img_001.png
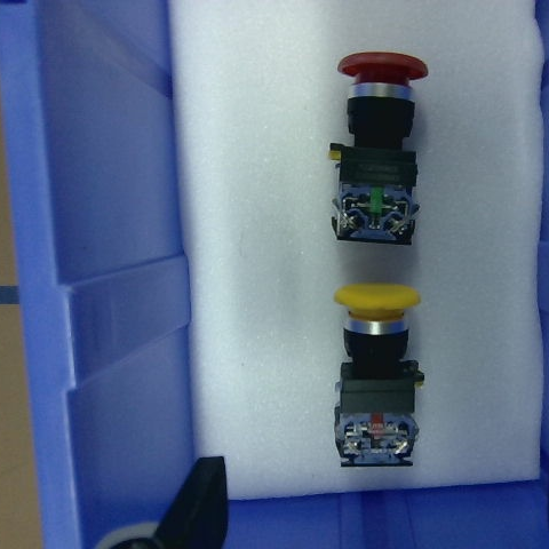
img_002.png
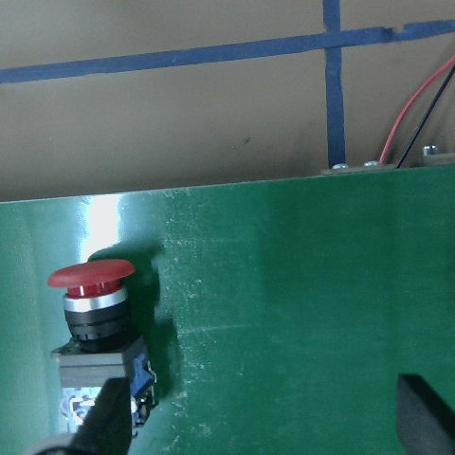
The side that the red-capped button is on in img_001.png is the right.
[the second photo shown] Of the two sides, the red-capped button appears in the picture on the left.
